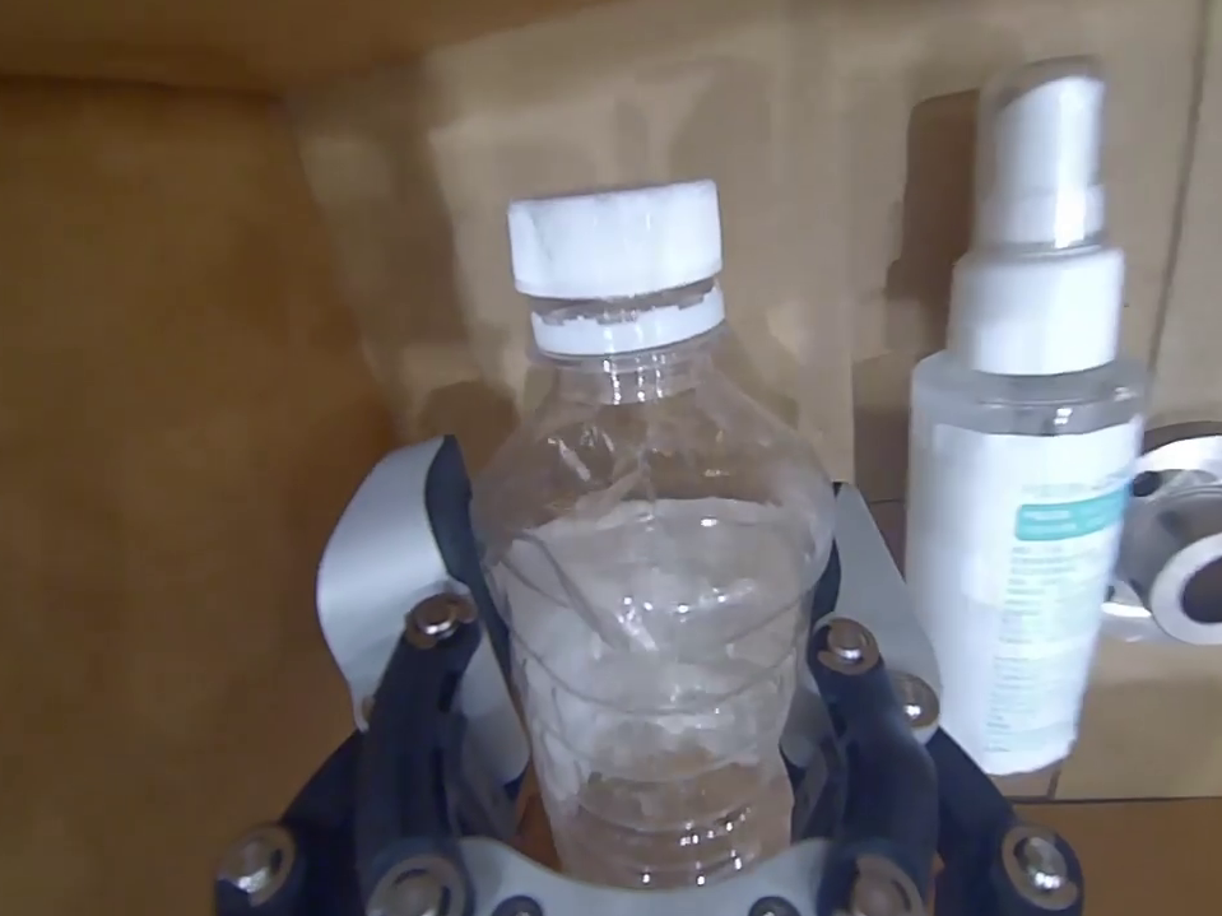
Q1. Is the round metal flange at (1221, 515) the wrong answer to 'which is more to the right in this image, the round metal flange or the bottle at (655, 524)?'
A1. no

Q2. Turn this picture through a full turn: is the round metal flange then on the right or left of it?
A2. right

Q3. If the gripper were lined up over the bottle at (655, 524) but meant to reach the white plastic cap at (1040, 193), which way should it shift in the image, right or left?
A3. right

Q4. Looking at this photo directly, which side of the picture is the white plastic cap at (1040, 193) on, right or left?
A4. right

